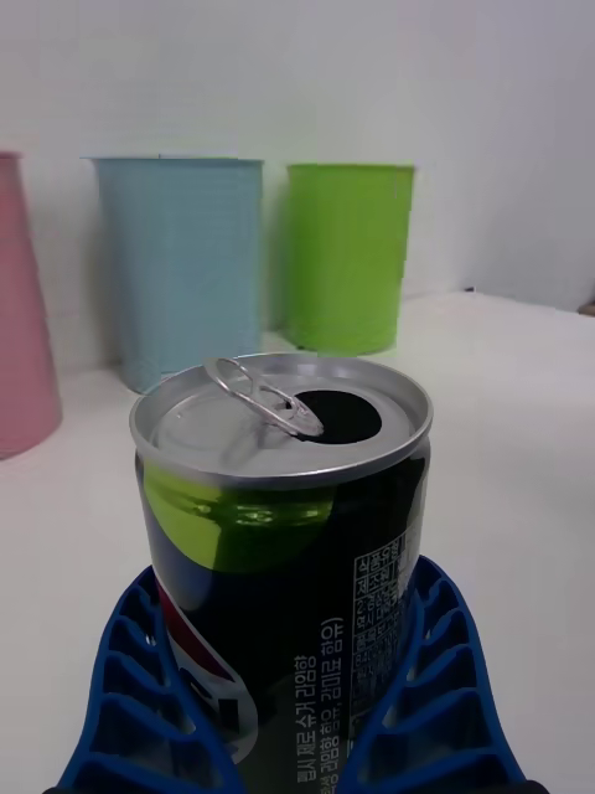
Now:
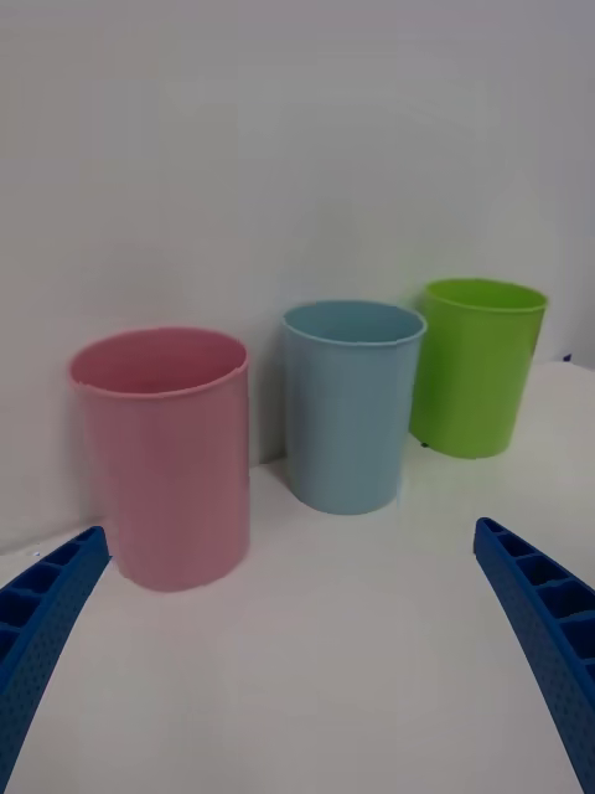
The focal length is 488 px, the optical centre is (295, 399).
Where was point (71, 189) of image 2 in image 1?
out of view
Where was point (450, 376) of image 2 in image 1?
[317, 255]
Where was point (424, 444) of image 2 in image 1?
[300, 347]
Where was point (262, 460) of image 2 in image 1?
[104, 363]
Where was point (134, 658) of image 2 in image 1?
out of view
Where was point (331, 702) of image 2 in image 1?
[96, 565]
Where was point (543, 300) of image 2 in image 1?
[413, 168]
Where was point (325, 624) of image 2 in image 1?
[121, 493]
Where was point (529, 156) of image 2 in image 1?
[400, 36]
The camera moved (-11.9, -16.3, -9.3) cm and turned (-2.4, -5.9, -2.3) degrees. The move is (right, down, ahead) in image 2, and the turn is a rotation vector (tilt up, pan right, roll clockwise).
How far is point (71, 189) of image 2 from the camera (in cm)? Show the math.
Same point in image 1: out of view, so can't triangulate
Depth: about 44.3 cm
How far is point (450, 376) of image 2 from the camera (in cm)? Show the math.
Same point in image 1: (317, 255)
Lens distortion: small
Corrected for the turn = (317, 255) rotated by (2.4, 5.9, 2.3) degrees = (375, 233)
Parallax in y = 233 - 376 = -143 px
Pixels from centre = 233 - 399 = -166 px
Depth = (focal length * move down - pixels from centre * move ahead) / parallax = (488 * (-16.3) - (-166) * (-9.3)) / (-143) = (-7954.4 - 1543.8) / (-143) = -9498.2 / (-143) = 66.4 cm
